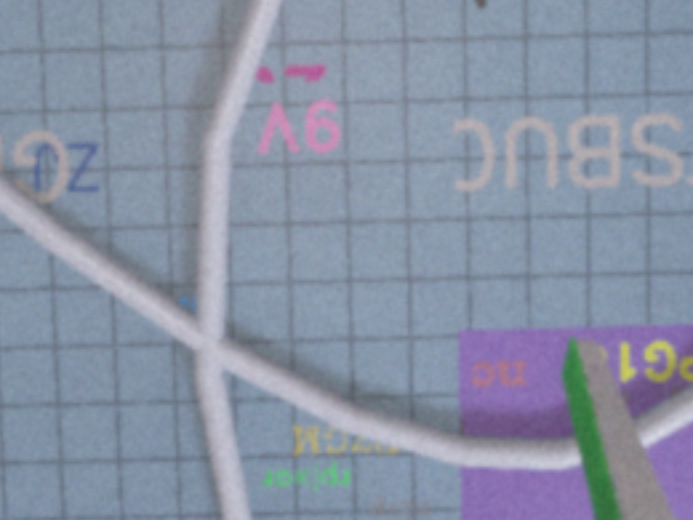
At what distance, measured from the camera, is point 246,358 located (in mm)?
211

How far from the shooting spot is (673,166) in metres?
0.212

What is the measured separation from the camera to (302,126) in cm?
20.8

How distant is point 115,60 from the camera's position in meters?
0.204

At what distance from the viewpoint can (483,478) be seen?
223 mm

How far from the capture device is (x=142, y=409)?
0.218m

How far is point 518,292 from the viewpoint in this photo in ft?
0.708

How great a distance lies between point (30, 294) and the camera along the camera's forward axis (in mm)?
213
